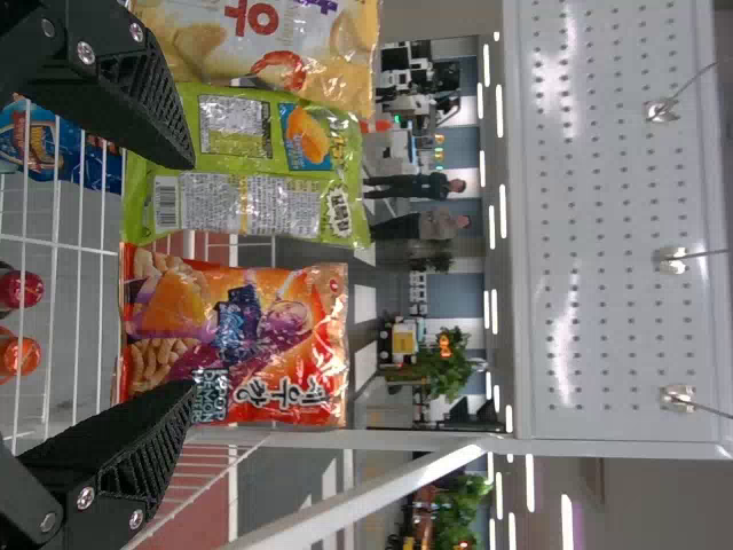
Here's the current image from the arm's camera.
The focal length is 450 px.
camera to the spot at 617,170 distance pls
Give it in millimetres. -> roughly 406 millimetres
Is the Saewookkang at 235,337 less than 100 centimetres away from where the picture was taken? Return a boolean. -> true
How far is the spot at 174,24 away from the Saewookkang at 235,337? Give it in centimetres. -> roughly 29.9 centimetres
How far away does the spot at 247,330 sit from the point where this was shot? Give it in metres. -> roughly 0.406 metres
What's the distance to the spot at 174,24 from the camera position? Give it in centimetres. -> roughly 42.1 centimetres
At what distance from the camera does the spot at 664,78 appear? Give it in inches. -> roughly 16.0 inches
